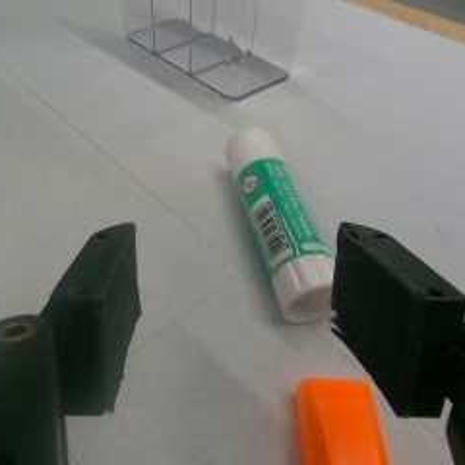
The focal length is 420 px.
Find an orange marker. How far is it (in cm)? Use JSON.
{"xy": [338, 417], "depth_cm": 12.7}
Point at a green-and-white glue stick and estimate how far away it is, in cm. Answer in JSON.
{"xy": [278, 231], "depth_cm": 16.6}
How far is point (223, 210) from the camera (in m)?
0.206
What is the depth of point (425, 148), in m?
0.243
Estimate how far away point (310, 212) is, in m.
0.206
